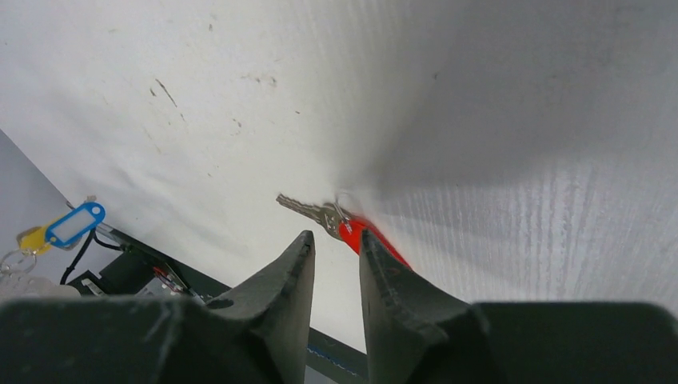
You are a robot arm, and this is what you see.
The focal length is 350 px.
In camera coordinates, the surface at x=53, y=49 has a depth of 24.8 centimetres.
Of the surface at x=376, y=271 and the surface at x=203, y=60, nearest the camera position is the surface at x=376, y=271.
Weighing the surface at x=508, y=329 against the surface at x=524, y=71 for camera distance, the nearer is the surface at x=508, y=329.
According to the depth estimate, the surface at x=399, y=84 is 11.4 centimetres from the camera.
